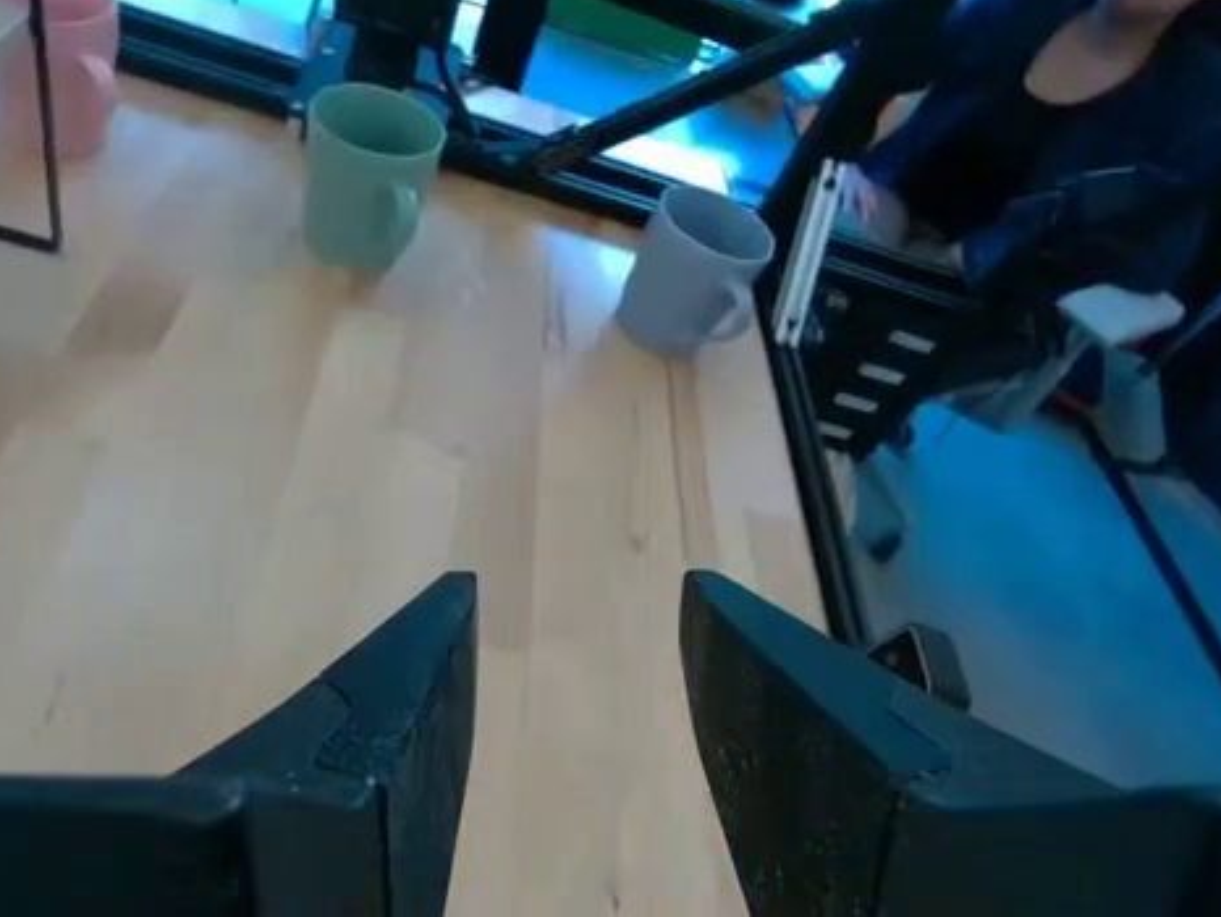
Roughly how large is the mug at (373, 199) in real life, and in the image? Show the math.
Actual size ≈ 12.2 cm
Endpoints: (371, 271), (377, 87)
Size in pixels = √((377 - 371)² + (271 - 87)²) = 184 px
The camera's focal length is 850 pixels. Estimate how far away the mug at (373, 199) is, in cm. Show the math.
Distance from the camera = focal length · actual size / size in pixels = 850 · 12.2 / 184 = 56.4 cm
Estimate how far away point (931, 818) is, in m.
0.055
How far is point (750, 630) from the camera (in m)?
0.086
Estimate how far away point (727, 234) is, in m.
0.623
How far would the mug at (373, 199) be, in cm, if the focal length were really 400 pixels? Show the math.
Distance from the camera = focal length · actual size / size in pixels = 400 · 12.2 / 184 = 26.5 cm
